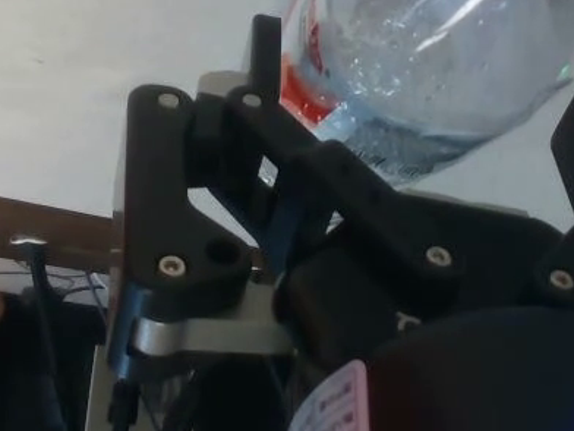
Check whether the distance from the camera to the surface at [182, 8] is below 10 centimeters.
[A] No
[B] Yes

[A]

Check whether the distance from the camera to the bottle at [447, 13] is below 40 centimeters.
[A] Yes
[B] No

[A]

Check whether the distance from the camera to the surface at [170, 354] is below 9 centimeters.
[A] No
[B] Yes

[A]

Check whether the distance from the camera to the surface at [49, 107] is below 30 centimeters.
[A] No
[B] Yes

[A]

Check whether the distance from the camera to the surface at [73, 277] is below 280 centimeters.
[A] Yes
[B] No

[A]

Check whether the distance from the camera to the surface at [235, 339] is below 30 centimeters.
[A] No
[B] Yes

[B]

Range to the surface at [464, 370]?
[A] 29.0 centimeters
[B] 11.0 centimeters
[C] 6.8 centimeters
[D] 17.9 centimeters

[B]

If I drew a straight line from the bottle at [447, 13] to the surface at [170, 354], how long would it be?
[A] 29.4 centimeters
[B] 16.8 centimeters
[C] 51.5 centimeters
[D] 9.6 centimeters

[D]

